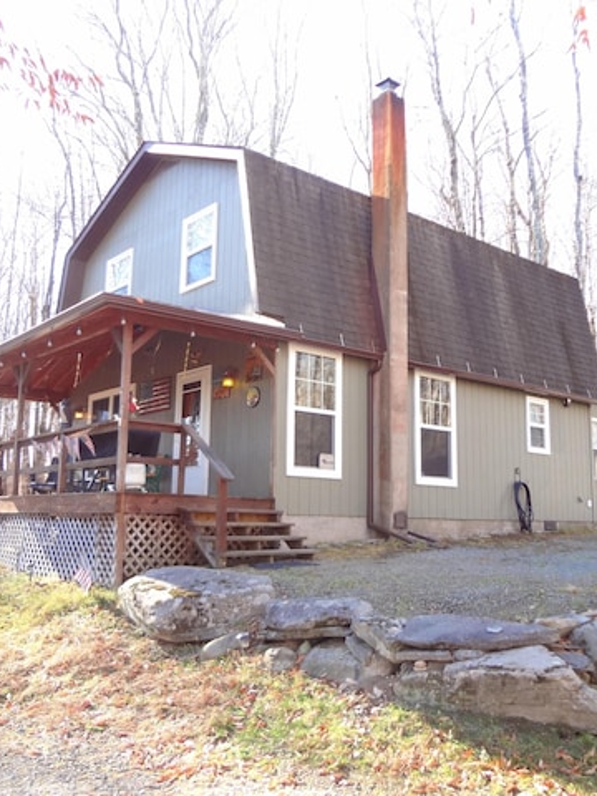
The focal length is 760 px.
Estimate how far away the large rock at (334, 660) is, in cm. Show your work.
Edges: (300, 665), (360, 665)
Actual span ~ 38.8 cm
Apparent span = 360 - 300 = 60 px
Distance = focal length * actual span / apparent span = 760 * 38.8 / 60 = 491.5 cm
